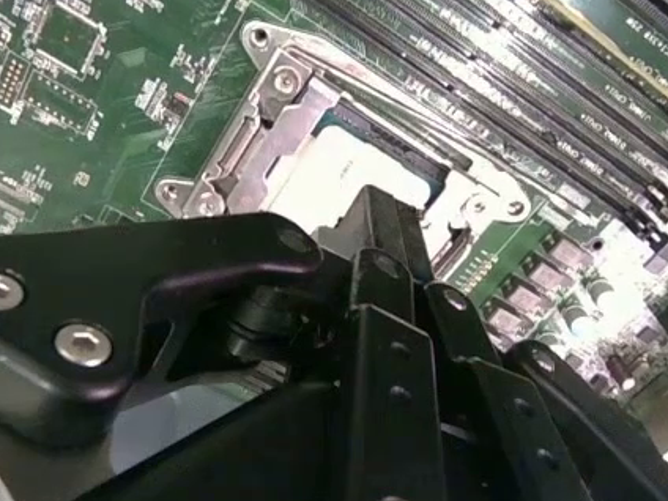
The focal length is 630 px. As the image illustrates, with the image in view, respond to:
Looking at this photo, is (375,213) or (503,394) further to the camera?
(375,213)

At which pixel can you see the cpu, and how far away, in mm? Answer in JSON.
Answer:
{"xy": [344, 167], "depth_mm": 187}

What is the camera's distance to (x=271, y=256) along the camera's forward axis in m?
0.10

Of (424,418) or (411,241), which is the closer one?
(424,418)

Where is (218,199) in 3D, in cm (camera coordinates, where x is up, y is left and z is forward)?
(1.6, 3.6, 19.5)

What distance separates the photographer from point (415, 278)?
13.2 centimetres

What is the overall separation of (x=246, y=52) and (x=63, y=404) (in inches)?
5.34

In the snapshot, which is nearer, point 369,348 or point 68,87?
point 369,348

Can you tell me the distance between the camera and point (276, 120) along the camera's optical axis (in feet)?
0.60

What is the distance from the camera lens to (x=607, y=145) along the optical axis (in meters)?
0.19

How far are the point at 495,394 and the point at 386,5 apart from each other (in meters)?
0.12

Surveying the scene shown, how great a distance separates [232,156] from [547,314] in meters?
0.12

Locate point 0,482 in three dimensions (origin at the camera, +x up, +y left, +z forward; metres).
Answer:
(-0.024, 0.034, 0.063)

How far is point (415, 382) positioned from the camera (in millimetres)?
87

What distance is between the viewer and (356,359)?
86 millimetres

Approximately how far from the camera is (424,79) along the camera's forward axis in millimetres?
180

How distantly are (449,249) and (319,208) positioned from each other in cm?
4.5

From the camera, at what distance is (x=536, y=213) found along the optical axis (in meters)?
0.20
